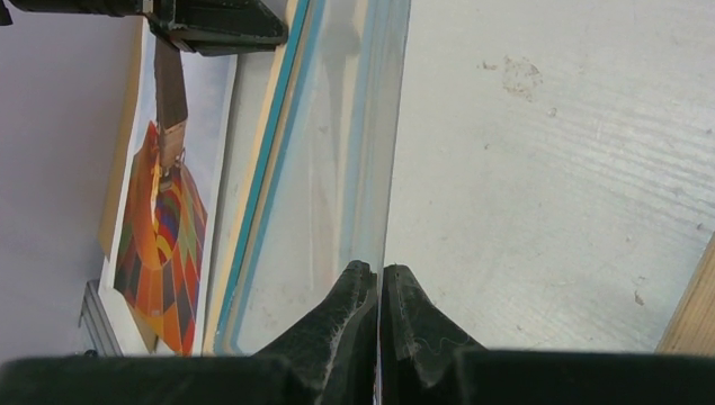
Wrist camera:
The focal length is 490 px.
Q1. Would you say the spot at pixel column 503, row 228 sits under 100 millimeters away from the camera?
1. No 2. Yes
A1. 1

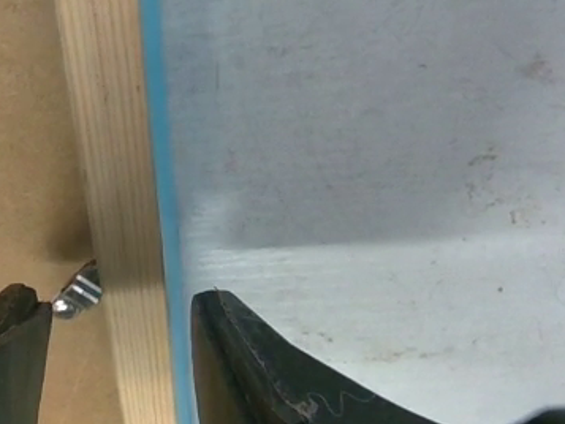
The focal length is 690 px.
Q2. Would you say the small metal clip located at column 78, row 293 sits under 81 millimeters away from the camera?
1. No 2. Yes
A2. 1

